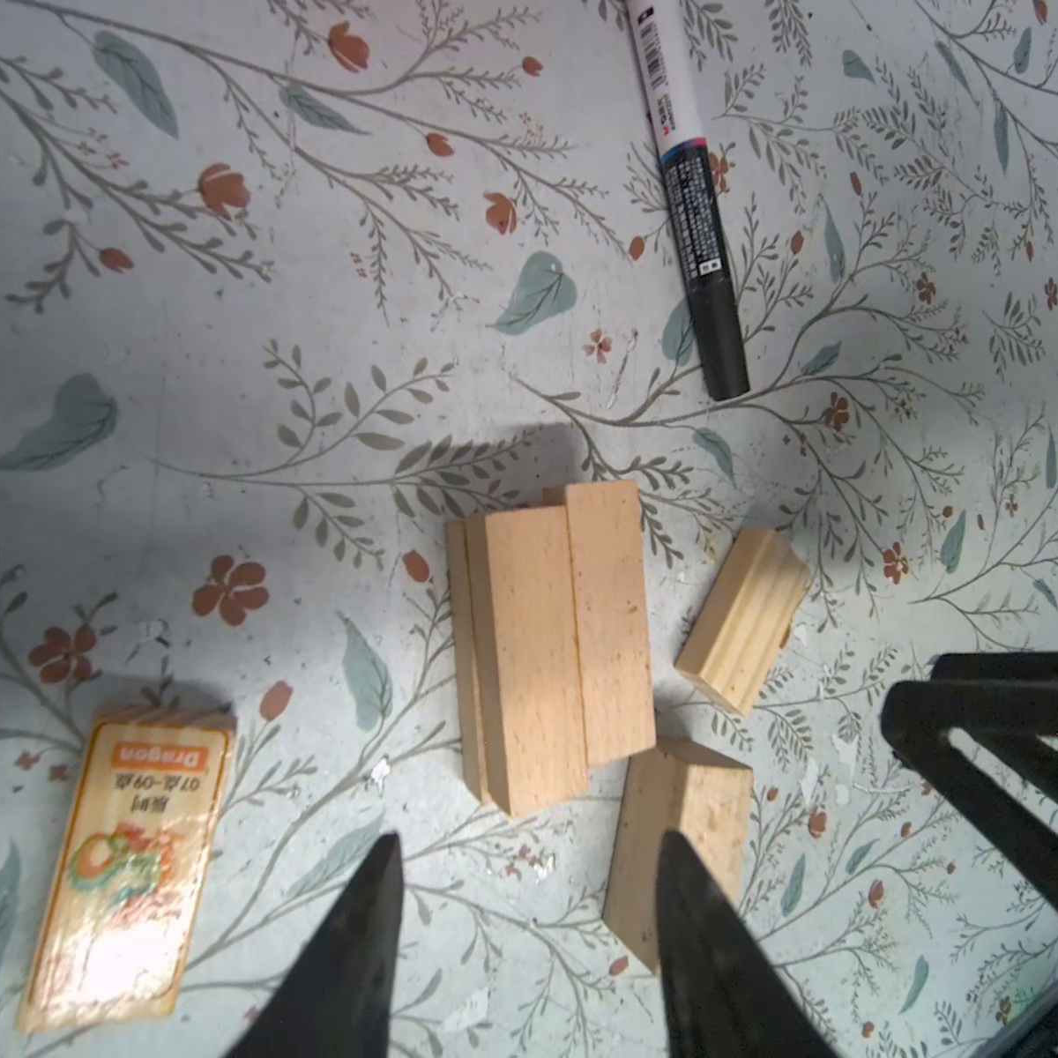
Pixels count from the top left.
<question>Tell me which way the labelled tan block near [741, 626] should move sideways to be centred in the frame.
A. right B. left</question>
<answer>B.</answer>
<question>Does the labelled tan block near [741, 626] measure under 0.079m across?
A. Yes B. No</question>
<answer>A.</answer>
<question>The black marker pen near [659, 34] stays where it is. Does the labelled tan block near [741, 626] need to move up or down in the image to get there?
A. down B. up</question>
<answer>B.</answer>
